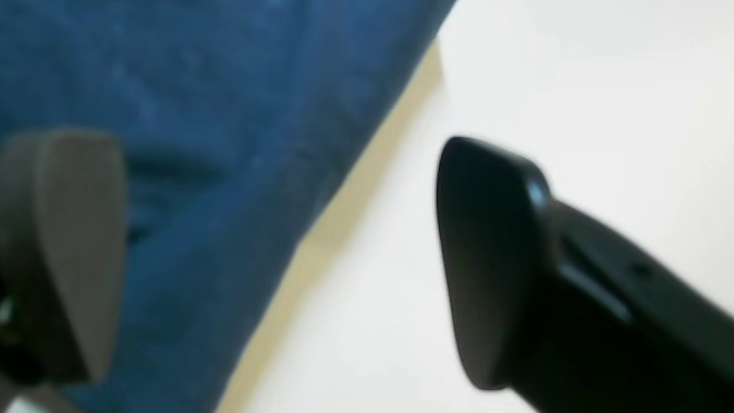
From this vantage point, how far off is point [262, 343]?
Answer: 19.7cm
what's the real distance point [487, 94] to point [262, 343]
Answer: 13.0cm
Quick one: point [487, 94] or point [139, 412], which is farther out from the camera?
Answer: Point [487, 94]
Determine the distance from point [139, 412] to point [277, 10].
Answer: 13.7cm
Tell me: point [453, 398] or point [687, 154], which is nearer the camera?
Answer: Point [453, 398]
What's the camera's distance to point [696, 145]?
Answer: 27.3cm
